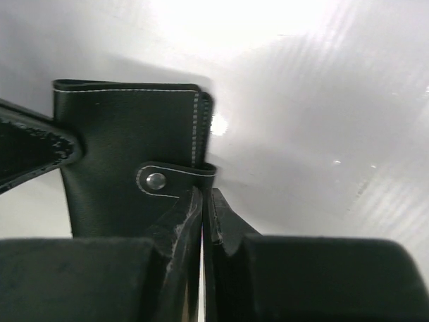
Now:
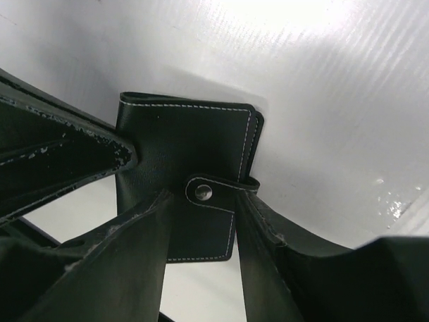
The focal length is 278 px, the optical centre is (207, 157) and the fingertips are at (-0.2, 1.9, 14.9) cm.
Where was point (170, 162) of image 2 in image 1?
[118, 153]
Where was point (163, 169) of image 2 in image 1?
[111, 159]
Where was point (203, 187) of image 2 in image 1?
[155, 175]
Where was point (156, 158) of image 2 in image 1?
[102, 148]
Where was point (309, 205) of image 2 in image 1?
[269, 191]
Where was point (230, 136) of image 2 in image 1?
[178, 119]
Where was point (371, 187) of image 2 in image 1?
[328, 169]
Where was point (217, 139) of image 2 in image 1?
[165, 123]
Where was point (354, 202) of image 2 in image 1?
[314, 186]
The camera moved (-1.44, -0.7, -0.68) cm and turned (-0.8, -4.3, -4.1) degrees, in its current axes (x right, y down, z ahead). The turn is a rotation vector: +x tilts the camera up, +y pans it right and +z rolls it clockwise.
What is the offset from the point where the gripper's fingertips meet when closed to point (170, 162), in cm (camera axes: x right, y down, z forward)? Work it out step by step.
In image 1: (118, 153)
Lens distortion: small
Without the rotation = (118, 153) rotated by (0.8, 4.3, 4.1) degrees = (141, 144)
Shift in x = 141 − 170 = -29 px
Pixels from centre = 141 − 207 = -66 px
Depth = (focal length × move right − pixels from centre × move ahead) ÷ shift = (278 × (-1.44) − (-66) × (-0.68)) ÷ (-29) = (-400.32 − 44.88) ÷ (-29) = -445.2 ÷ (-29) = 15.4 cm
Right of the camera = (x − centre x) × depth ÷ focal length = (170 − 207) × 15.4 ÷ 278 = -2.0 cm
Down from the camera = (y − centre y) × depth ÷ focal length = (162 − 157) × 15.4 ÷ 278 = 0.3 cm
From the fingertips = (right, down, depth) − fingertips = (-2.0, 0.3, 15.4) − (-0.2, 1.9, 14.9) = (-1.8, -1.6, 0.5) cm
If I closed now, would that point be between the fingertips? maybe
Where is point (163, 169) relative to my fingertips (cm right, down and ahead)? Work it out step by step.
In image 1: (111, 159)
Lens distortion: small
Without the rotation = (111, 159) rotated by (0.8, 4.3, 4.1) degrees = (134, 149)
Shift in x = 134 − 163 = -29 px
Pixels from centre = 134 − 207 = -73 px
Depth = (focal length × move right − pixels from centre × move ahead) ÷ shift = (278 × (-1.44) − (-73) × (-0.68)) ÷ (-29) = (-400.32 − 49.64) ÷ (-29) = -449.96 ÷ (-29) = 15.5 cm
Right of the camera = (x − centre x) × depth ÷ focal length = (163 − 207) × 15.5 ÷ 278 = -2.5 cm
Down from the camera = (y − centre y) × depth ÷ focal length = (169 − 157) × 15.5 ÷ 278 = 0.7 cm
From the fingertips = (right, down, depth) − fingertips = (-2.5, 0.7, 15.5) − (-0.2, 1.9, 14.9) = (-2.3, -1.2, 0.6) cm
If I closed now, would that point be between the fingertips? maybe
